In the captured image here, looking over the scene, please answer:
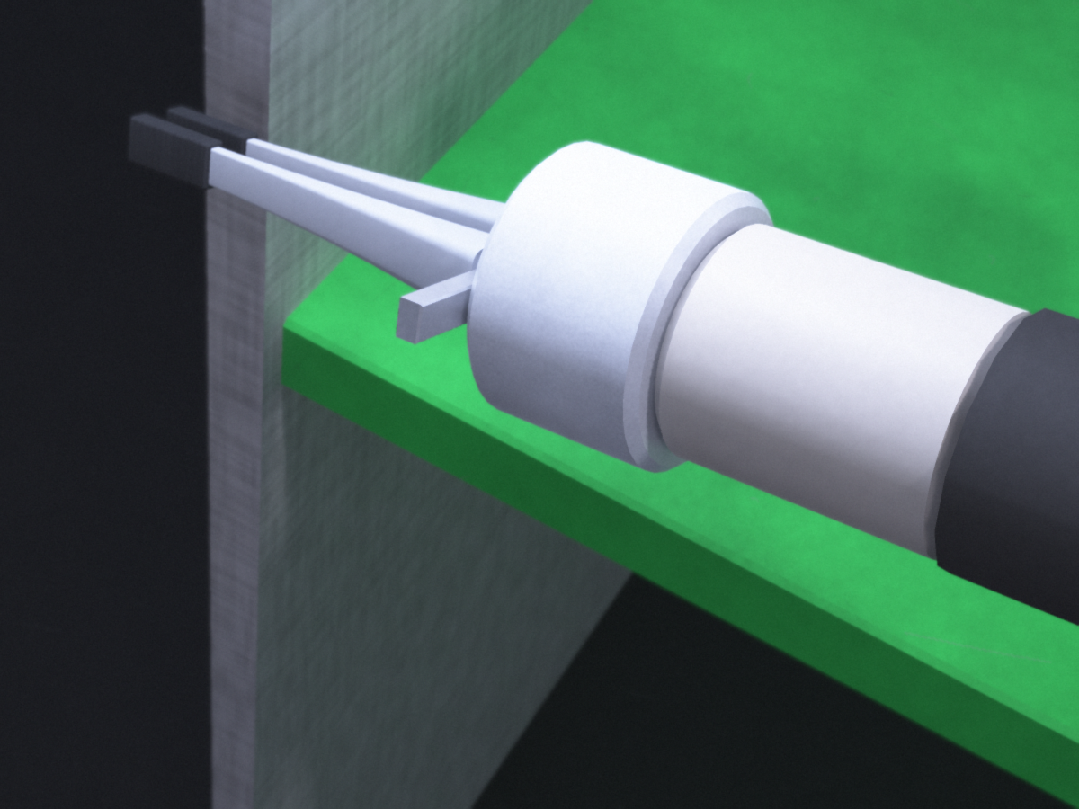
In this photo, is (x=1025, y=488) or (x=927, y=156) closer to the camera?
(x=1025, y=488)

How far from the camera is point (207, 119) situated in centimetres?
47.9

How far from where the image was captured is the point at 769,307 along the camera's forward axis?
37.5 cm

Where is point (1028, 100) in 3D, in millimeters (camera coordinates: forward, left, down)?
(682, -174, -109)

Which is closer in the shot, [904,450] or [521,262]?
[904,450]

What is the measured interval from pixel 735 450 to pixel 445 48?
24.2cm

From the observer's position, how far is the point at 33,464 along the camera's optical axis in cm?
133.3

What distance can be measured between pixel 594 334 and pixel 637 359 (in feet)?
0.034

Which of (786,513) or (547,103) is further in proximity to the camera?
(547,103)

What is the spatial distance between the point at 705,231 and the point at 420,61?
0.208 meters

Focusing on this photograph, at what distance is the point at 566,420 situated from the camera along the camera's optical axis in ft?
1.318

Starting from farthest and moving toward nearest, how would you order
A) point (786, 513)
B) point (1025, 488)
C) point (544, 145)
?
point (544, 145) > point (786, 513) > point (1025, 488)

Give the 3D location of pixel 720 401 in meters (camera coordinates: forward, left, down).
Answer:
(0.379, -0.036, -0.001)

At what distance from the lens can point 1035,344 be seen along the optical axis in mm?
356

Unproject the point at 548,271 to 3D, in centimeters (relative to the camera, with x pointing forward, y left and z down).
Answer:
(39.1, -0.2, -2.7)

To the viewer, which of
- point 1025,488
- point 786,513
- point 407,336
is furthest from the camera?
point 786,513

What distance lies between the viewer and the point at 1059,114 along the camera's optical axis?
679 millimetres

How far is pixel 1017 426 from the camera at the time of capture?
1.140 ft

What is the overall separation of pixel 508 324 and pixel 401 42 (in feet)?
0.596

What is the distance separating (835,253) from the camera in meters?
0.386

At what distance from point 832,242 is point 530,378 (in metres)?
0.247

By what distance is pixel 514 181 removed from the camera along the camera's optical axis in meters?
0.621

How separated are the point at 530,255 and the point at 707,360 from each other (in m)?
0.044
